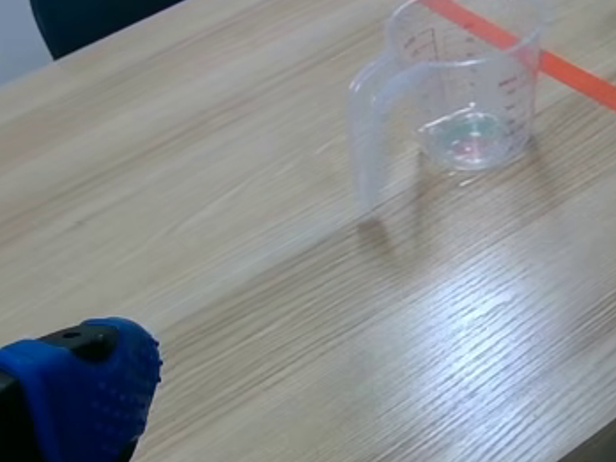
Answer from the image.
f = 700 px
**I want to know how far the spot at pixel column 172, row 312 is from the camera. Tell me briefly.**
It's 0.421 m away.

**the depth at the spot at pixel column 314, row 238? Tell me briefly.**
Looks like 0.436 m.

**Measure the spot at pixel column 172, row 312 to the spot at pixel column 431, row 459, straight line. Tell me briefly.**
Roughly 0.185 m.

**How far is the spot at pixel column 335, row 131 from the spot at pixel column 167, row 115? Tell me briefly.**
Around 0.149 m.

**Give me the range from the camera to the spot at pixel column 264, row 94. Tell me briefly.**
That's 0.567 m.

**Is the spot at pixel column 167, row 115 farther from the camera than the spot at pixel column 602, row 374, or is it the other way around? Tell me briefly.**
The spot at pixel column 167, row 115 is further.

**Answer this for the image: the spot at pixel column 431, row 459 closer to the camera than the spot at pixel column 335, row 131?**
yep

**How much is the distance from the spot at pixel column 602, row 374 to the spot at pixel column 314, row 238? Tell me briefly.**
My estimate is 0.193 m.

